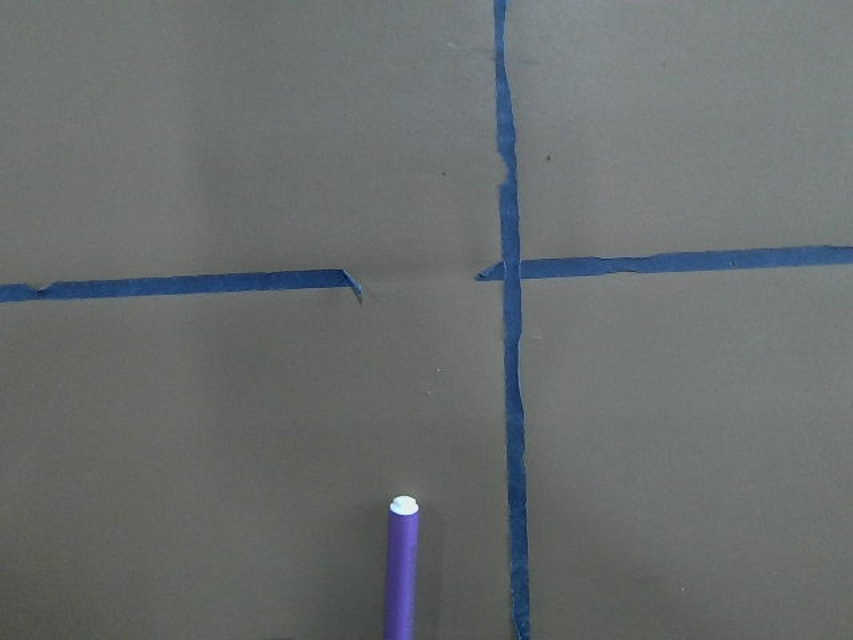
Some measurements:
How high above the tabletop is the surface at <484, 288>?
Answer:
0.000 m
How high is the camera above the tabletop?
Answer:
0.331 m
